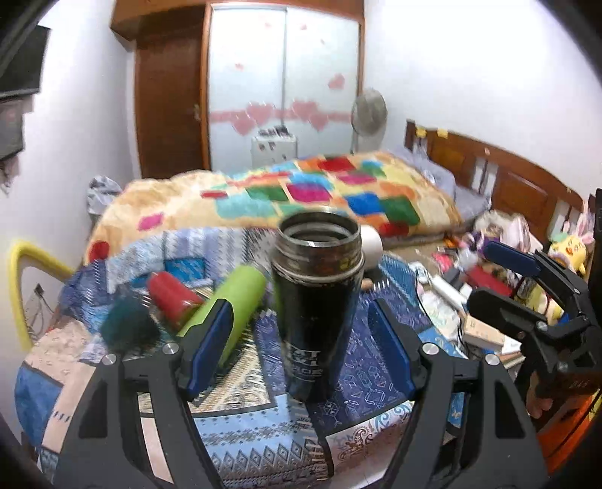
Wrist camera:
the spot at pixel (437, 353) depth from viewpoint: 0.070 meters
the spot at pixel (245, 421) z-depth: 0.191 meters
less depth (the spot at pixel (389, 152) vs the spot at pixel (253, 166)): the spot at pixel (389, 152)
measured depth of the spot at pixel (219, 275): 0.555 meters
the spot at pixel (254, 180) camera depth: 0.916 meters
